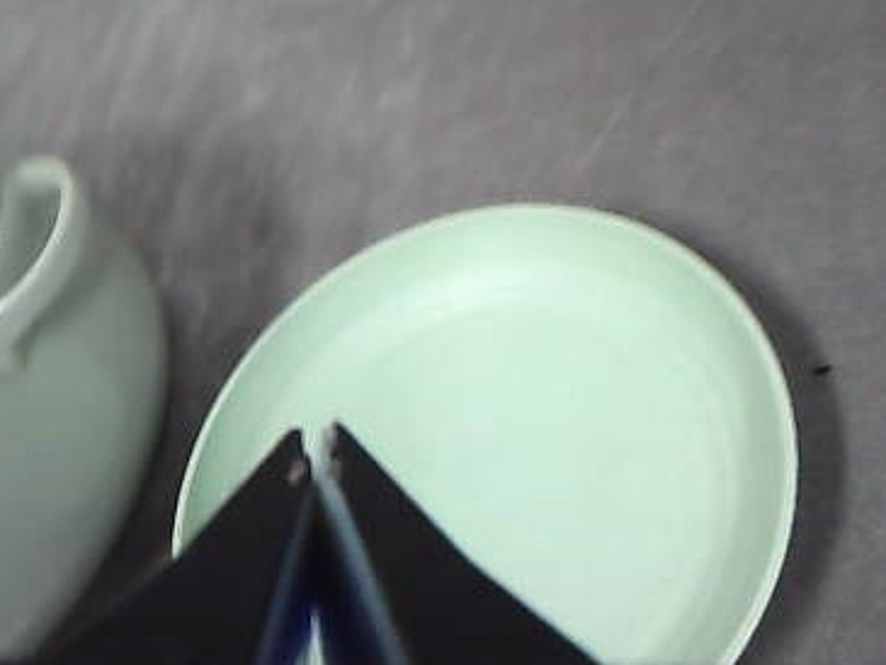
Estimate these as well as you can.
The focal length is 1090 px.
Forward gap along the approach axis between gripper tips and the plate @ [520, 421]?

19.5cm.

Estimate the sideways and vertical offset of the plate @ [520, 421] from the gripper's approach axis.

Right 6.6cm, down 11.0cm.

